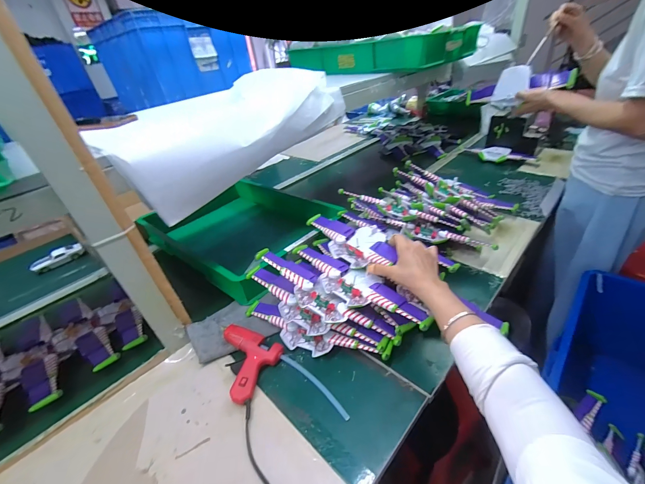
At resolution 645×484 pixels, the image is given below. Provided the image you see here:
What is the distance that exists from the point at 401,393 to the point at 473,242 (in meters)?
0.367

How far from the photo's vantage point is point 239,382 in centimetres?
48.0

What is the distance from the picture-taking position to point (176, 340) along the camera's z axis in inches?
22.19

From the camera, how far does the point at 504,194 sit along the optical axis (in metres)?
0.942

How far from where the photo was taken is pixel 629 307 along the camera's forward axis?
812 mm

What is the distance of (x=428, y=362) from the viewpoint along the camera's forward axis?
0.515m

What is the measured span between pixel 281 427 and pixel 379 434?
0.143 m

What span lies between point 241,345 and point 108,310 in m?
0.382

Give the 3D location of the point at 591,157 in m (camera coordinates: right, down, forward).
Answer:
(0.712, -0.222, 0.766)

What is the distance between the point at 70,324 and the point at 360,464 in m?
0.654

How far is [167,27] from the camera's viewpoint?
1.184m

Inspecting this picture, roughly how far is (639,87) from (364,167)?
950 mm

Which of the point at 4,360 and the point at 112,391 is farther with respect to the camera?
the point at 4,360

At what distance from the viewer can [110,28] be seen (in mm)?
1280

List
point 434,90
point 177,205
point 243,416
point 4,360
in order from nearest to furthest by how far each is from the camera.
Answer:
point 243,416, point 177,205, point 4,360, point 434,90

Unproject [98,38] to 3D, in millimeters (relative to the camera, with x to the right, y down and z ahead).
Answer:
(-1028, -934, 1405)

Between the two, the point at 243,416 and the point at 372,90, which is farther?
the point at 372,90

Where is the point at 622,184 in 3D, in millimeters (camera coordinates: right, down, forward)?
(753, -143, 725)

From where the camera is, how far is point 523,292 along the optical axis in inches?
41.07

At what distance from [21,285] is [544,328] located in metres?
1.660

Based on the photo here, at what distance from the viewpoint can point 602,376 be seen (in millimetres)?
818

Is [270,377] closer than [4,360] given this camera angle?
Yes

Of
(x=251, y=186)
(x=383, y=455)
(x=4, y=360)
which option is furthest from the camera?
(x=251, y=186)
